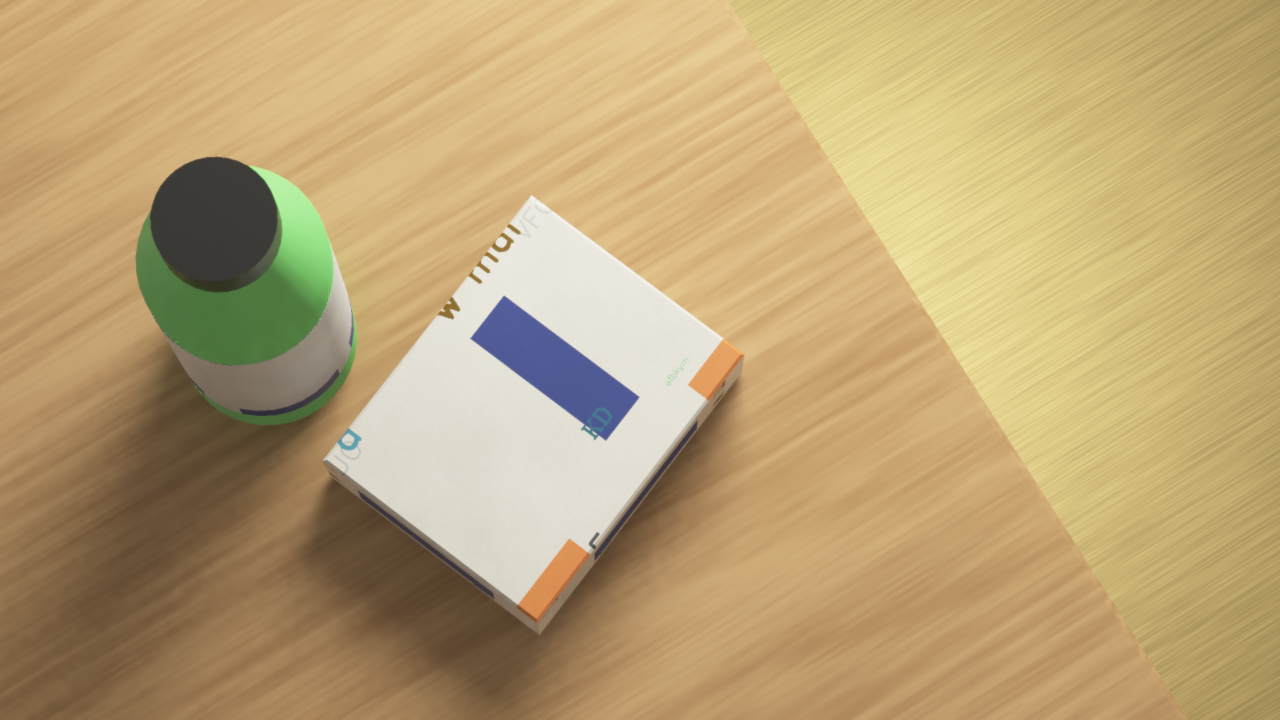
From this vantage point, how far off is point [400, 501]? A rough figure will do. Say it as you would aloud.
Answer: One thousand forty-eight millimetres.
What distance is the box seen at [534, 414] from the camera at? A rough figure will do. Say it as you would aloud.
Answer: One thousand fifty-two millimetres.
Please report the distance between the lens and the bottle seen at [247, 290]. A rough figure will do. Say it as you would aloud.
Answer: Nine hundred fifty-six millimetres.
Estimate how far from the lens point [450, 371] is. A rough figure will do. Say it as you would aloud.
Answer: One thousand fifty-four millimetres.
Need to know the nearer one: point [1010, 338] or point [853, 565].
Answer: Point [853, 565].
